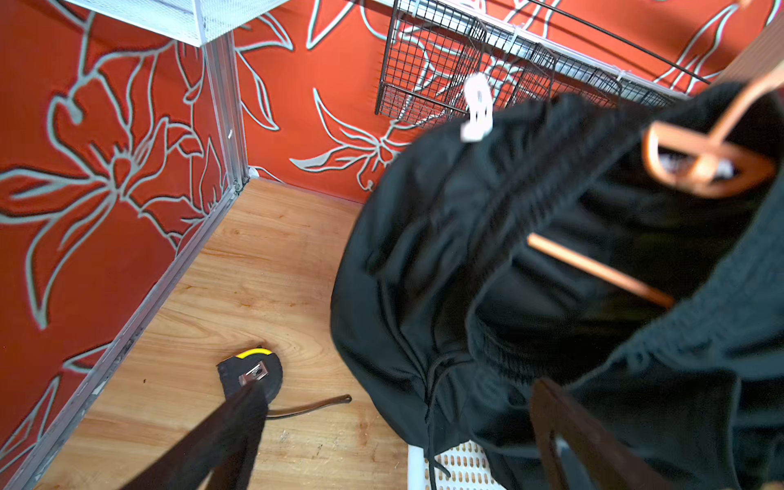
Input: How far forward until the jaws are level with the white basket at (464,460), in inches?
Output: 5.9 inches in the pointing direction.
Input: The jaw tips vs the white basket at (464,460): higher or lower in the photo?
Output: In the photo, the jaw tips appear higher than the white basket at (464,460).
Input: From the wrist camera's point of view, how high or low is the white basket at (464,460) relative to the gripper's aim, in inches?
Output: 13.8 inches down in the tool frame.
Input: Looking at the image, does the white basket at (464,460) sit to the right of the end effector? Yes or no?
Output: Yes.
